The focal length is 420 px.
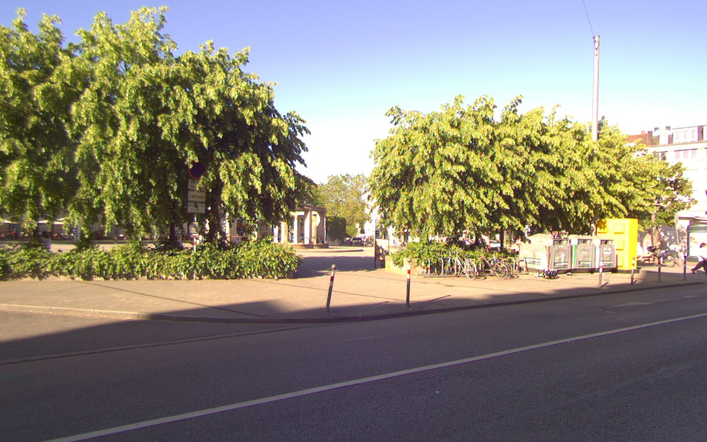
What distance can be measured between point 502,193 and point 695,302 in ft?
26.3

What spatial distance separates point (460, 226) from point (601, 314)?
332 inches

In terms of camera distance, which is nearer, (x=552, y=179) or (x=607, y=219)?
(x=552, y=179)

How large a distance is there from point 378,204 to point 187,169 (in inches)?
294

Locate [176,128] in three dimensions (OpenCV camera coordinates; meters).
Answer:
(-5.41, -2.71, 12.85)

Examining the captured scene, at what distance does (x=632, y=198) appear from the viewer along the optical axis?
20302mm

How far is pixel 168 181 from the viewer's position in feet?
40.7

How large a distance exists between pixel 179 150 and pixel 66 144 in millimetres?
3117

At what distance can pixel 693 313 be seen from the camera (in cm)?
858

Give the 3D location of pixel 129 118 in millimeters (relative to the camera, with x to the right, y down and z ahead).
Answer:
(-6049, -2653, 11387)

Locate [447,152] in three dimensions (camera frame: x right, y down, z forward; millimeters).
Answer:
(3367, -2377, 15237)

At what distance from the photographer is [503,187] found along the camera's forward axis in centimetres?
1586

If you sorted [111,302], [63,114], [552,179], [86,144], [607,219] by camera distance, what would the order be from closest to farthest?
[111,302] < [86,144] < [63,114] < [552,179] < [607,219]

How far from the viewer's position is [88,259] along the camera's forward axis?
12.6 metres

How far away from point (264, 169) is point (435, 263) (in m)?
7.23

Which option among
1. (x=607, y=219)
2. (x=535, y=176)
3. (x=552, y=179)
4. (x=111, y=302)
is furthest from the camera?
(x=607, y=219)

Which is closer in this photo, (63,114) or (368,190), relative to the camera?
(63,114)

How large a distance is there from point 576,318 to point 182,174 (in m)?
13.5

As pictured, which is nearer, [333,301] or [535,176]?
[333,301]

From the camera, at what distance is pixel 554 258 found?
17.2 m

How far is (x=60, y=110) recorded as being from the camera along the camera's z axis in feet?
38.1

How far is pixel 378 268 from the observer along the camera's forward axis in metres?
17.5

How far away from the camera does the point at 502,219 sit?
669 inches
